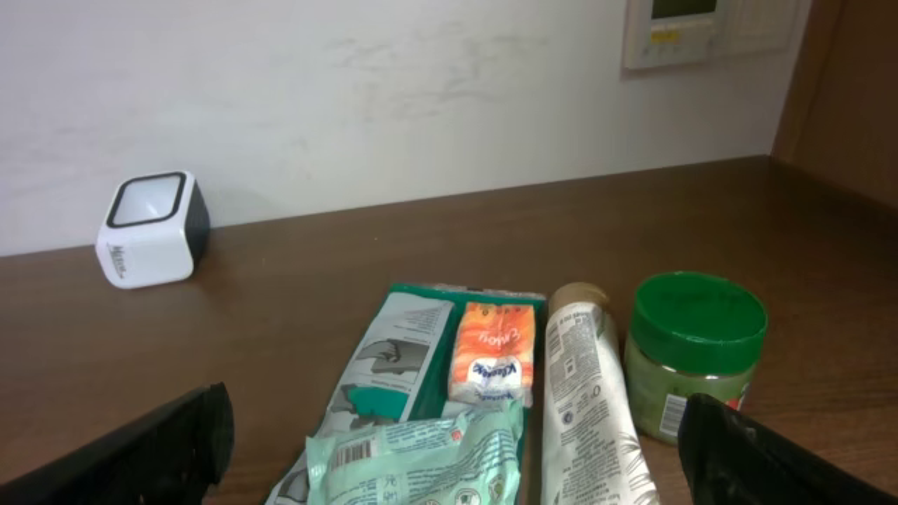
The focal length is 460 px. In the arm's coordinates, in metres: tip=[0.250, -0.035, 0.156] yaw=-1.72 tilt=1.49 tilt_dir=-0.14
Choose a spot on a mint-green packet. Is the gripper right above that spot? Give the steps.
Mint-green packet: pixel (428, 462)
Going straight down, the gripper lands: below the picture
Gap right in the picture: about -0.023 m
Gap up in the picture: about 0.085 m
Picture right, in the arm's axes = (cos(yaw), sin(yaw)) = (cos(-1.72), sin(-1.72)) = (-0.149, -0.989)
Picture up, in the arm's axes = (-sin(yaw), cos(yaw)) = (0.989, -0.149)
Move = gap right * picture right + gap up * picture up = -0.023 * (-0.149, -0.989) + 0.085 * (0.989, -0.149) = (0.087, 0.010) m
New position = tip + move = (0.250, -0.035) + (0.087, 0.010) = (0.337, -0.025) m
Distance to move = sqrt(0.087^2 + 0.010^2) = 0.088 m
Lined up (within 0.02 m)? 0.088 >= 0.02, so no
